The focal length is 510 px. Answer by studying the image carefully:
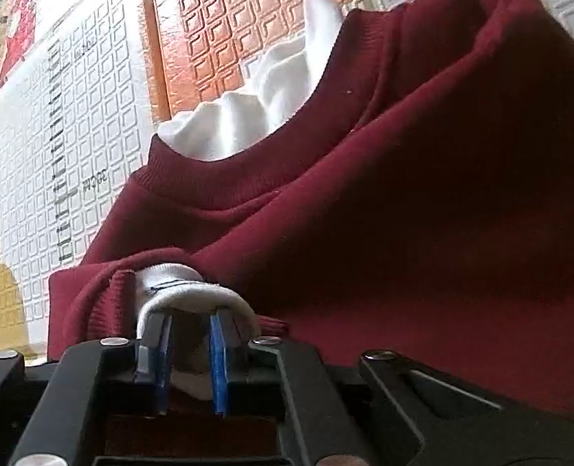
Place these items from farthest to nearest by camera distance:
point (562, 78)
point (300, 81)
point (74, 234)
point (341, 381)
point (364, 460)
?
point (74, 234), point (300, 81), point (562, 78), point (341, 381), point (364, 460)

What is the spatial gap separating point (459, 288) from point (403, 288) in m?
0.02

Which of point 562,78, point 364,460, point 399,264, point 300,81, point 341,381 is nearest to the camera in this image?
point 364,460

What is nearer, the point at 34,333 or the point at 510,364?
the point at 510,364

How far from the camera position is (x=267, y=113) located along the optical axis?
23.0 centimetres

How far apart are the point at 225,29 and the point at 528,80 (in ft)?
0.59

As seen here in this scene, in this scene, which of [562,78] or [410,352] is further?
[410,352]

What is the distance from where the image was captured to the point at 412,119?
0.485 feet

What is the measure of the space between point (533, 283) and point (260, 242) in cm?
9.4

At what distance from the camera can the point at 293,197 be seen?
0.17 metres

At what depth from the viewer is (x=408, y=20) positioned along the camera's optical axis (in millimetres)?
177

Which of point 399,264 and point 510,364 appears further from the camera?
point 399,264

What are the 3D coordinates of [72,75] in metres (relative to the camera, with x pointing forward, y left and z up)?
(0.356, 0.160, 0.119)

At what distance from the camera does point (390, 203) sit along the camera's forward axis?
16.2 centimetres

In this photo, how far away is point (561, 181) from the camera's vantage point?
143 mm

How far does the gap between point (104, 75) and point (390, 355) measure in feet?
1.00

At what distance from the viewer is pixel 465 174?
15.2 centimetres

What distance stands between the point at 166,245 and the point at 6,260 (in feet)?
0.78

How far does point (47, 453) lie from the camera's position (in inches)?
2.13

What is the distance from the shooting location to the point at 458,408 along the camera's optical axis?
7.8cm

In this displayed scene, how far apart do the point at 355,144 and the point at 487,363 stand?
0.08 m

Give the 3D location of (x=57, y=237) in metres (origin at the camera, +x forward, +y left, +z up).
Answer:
(0.349, 0.165, -0.004)

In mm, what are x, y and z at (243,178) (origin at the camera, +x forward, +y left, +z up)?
(221, 19, 23)
